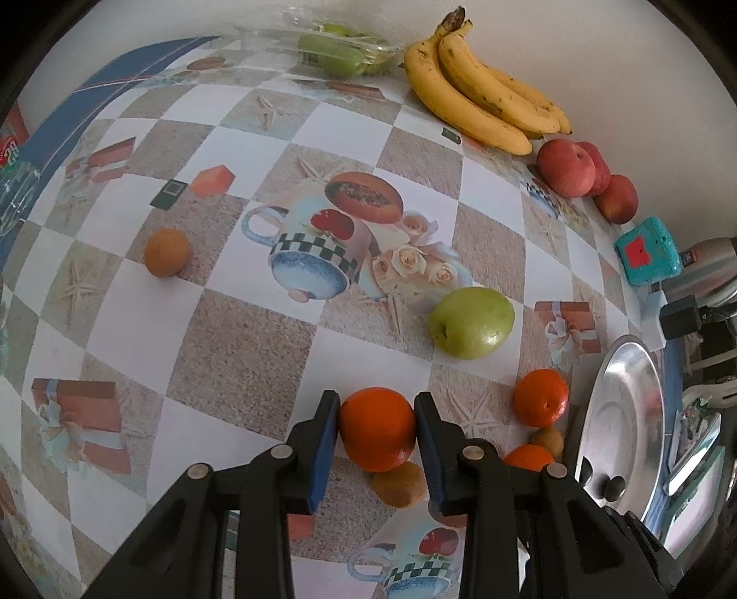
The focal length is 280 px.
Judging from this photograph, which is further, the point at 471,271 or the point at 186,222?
the point at 471,271

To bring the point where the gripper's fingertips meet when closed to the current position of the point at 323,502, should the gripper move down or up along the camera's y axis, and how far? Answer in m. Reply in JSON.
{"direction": "down", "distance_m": 0.055}

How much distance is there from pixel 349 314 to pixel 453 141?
20.0 centimetres

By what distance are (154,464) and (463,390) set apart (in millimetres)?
179

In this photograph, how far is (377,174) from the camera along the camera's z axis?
0.594ft

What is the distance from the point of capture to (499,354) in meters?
0.172

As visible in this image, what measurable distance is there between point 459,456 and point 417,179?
0.186m

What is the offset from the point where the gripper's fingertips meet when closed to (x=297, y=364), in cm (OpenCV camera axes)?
(-3.8, -1.4, 0.7)

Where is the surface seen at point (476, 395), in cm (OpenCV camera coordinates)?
(6.2, 4.3, 16.0)

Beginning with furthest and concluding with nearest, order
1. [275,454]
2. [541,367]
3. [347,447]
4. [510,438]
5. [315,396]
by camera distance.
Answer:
[541,367]
[510,438]
[315,396]
[347,447]
[275,454]

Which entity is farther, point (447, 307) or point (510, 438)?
point (510, 438)

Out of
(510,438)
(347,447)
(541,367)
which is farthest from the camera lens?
(541,367)

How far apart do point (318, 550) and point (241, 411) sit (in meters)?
0.085

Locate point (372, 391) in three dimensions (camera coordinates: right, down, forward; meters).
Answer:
(0.000, 0.027, 0.113)

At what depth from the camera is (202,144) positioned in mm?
150

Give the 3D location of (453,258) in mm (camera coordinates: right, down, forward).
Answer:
(54, -44, 180)

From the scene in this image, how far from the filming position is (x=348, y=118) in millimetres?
190

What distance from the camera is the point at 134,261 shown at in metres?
0.122

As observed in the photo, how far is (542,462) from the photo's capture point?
0.424 feet

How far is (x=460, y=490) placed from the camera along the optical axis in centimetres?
6.5

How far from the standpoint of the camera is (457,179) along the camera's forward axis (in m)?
0.202

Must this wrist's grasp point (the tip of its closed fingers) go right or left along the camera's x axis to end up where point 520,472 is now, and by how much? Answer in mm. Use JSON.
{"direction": "right", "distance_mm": 45}

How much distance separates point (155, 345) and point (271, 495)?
11.2cm

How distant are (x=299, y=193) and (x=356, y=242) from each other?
51mm

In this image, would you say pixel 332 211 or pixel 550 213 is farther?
pixel 550 213

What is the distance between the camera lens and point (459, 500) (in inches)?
2.44

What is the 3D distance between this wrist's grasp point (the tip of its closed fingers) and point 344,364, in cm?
2.4
